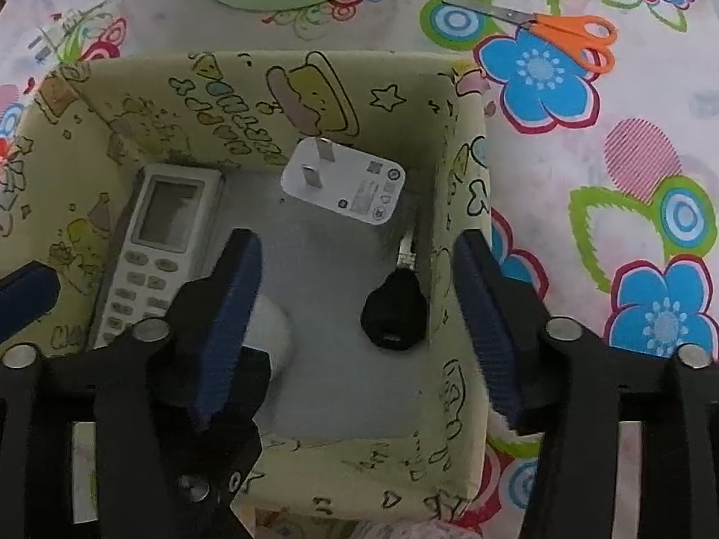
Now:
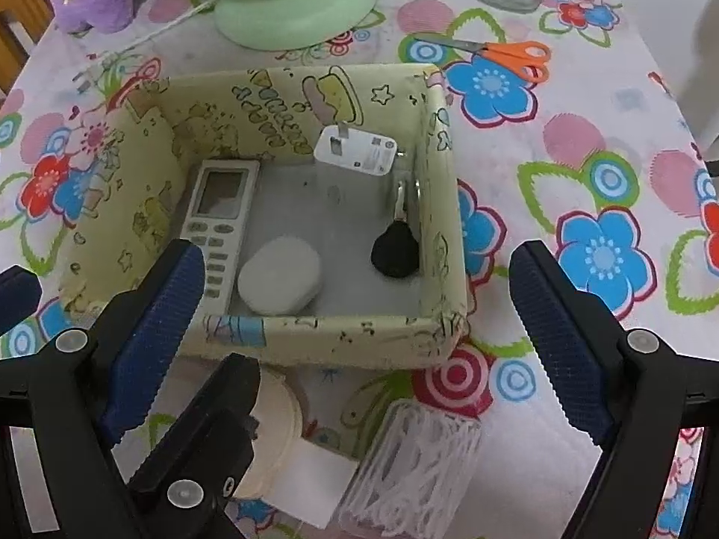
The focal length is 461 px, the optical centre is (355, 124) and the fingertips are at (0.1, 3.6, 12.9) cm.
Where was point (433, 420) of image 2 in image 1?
[421, 533]
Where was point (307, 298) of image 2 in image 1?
[269, 373]
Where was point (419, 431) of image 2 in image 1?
out of view
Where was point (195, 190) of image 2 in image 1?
[138, 207]
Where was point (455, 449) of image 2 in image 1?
out of view
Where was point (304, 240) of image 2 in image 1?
[270, 295]
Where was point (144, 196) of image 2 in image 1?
[66, 219]
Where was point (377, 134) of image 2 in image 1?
[377, 154]
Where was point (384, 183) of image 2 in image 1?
[383, 229]
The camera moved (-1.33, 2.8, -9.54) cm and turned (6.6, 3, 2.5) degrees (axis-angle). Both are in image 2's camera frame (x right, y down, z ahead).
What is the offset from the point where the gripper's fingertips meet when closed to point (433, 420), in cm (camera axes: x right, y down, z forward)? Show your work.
Match in image 1: (421, 533)
Lens distortion: too large to triangulate
Depth by eye ≈ 21.5 cm
Right of the camera ≈ 4.3 cm
Down from the camera ≈ 16.4 cm
From the fingertips = (right, down, depth) - fingertips = (4.3, 16.4, 21.5) - (0.1, 3.6, 12.9) = (4.2, 12.8, 8.6) cm
Between the fingers? no
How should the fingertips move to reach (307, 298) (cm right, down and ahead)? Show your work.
Match in image 1: (269, 373)
Lens distortion: too large to triangulate
Depth by eye ≈ 25.9 cm
Right of the camera ≈ -2.9 cm
Down from the camera ≈ 10.3 cm
From the fingertips = (right, down, depth) - fingertips = (-2.9, 10.3, 25.9) - (0.1, 3.6, 12.9) = (-3.0, 6.7, 13.0) cm
Between the fingers? no
